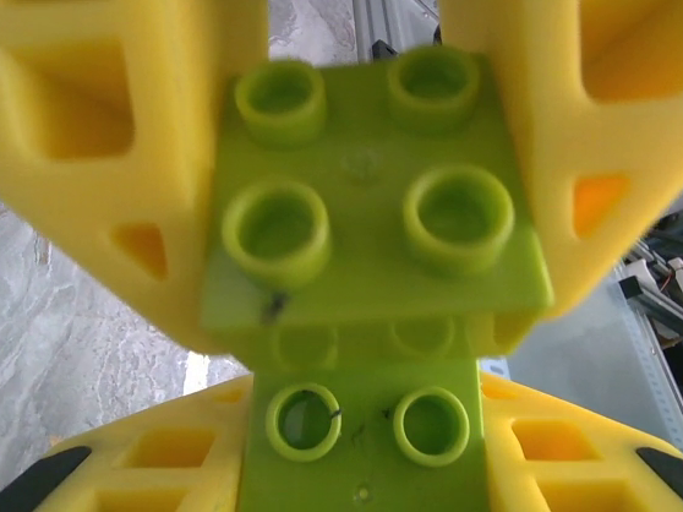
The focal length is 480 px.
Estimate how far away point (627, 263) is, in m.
0.815
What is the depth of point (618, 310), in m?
0.658
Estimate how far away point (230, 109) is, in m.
0.054
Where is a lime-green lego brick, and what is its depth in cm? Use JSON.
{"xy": [375, 297], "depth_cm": 4.2}
